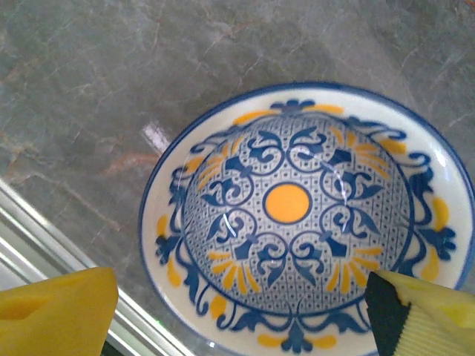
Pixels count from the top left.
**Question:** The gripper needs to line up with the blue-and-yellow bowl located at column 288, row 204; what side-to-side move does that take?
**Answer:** 2.6 centimetres right

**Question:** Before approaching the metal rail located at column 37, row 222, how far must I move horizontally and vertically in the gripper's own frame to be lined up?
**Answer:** 12.8 centimetres left; 3.4 centimetres down

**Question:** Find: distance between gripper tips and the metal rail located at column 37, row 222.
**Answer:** 15.6 centimetres

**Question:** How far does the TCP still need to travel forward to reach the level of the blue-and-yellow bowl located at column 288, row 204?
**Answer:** 6.0 centimetres

